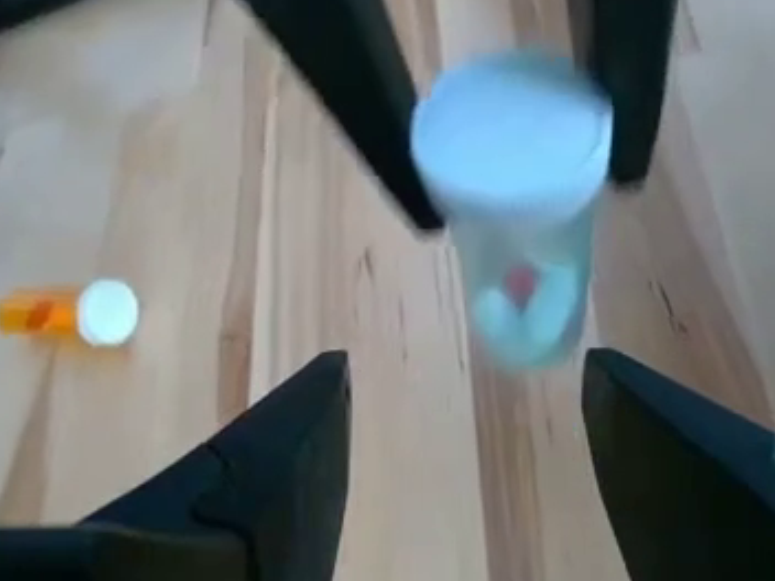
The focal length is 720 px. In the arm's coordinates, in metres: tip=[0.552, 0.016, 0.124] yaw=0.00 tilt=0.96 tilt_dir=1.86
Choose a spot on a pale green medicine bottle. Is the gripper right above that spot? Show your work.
Pale green medicine bottle: pixel (529, 302)
Spot straight below the gripper: (606, 521)
Gap right in the picture ≈ 0.012 m, ignoring height (the point only appears left of the landing spot because of the viewpoint)
Gap up in the picture ≈ 0.004 m
Picture right, in the arm's axes = (cos(yaw), sin(yaw)) = (cos(0.00), sin(0.00)) = (1.000, 0.000)
Picture up, in the arm's axes = (-sin(yaw), cos(yaw)) = (0.000, 1.000)
Move = gap right × picture right + gap up × picture up = 0.012 × (1.000, 0.000) + 0.004 × (0.000, 1.000) = (0.012, 0.004) m
Target = tip + move = (0.552, 0.016) + (0.012, 0.004) = (0.564, 0.020) m
Length of the move = √(0.012² + 0.004²) = 0.013 m
Lined up (within 0.02 m)? 0.013 < 0.02, so yes
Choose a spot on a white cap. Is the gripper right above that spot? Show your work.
White cap: pixel (511, 133)
Spot straight below the gripper: (606, 521)
Gap right in the picture ≈ 0.017 m, ignoring height (the point only appears left of the landing spot because of the viewpoint)
Gap up in the picture ≈ 0.013 m
Picture right, in the arm's axes = (cos(yaw), sin(yaw)) = (cos(0.00), sin(0.00)) = (1.000, 0.000)
Picture up, in the arm's axes = (-sin(yaw), cos(yaw)) = (0.000, 1.000)
Move = gap right × picture right + gap up × picture up = 0.017 × (1.000, 0.000) + 0.013 × (0.000, 1.000) = (0.017, 0.013) m
Target = tip + move = (0.552, 0.016) + (0.017, 0.013) = (0.569, 0.029) m
Length of the move = √(0.017² + 0.013²) = 0.021 m
Lined up (within 0.02 m)? 0.021 ≥ 0.02, so no
